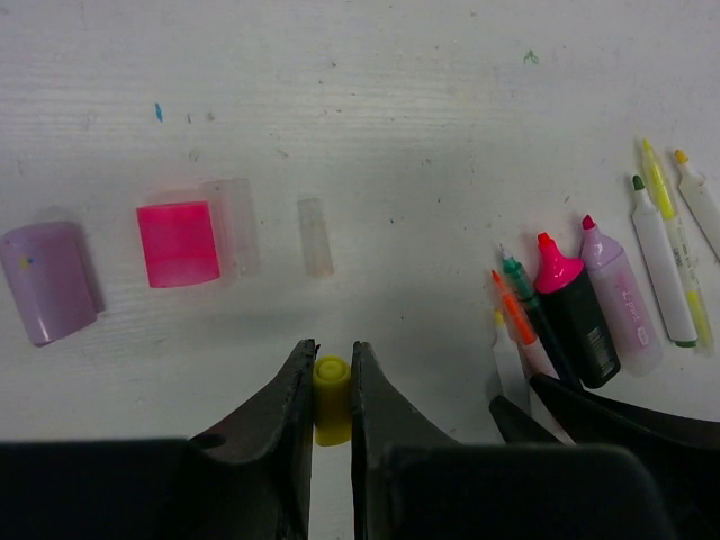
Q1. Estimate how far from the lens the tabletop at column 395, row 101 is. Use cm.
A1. About 18.4 cm

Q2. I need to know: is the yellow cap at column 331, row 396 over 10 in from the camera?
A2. No

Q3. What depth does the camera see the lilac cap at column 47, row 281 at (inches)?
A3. About 5.9 in

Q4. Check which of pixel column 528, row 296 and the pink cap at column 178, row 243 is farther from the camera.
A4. Pixel column 528, row 296

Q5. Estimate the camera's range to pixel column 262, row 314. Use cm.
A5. About 19.2 cm

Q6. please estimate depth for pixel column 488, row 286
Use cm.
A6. About 21.8 cm

